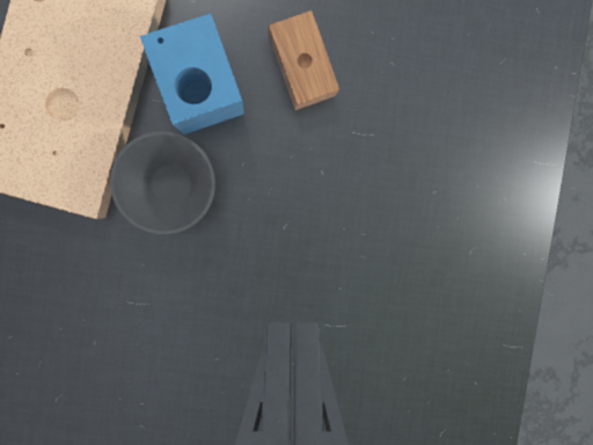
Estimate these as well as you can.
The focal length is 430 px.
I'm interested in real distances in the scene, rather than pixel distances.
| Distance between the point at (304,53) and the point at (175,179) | 16 cm |
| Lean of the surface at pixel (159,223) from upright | 31 degrees |
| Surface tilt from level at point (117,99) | 0 degrees |
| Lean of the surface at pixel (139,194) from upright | 37 degrees |
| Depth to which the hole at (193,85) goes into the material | 4 cm |
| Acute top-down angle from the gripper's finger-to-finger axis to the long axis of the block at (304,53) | 69 degrees |
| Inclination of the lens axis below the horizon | 84 degrees |
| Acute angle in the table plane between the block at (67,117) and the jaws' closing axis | 74 degrees |
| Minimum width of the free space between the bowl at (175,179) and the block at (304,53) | 9 cm |
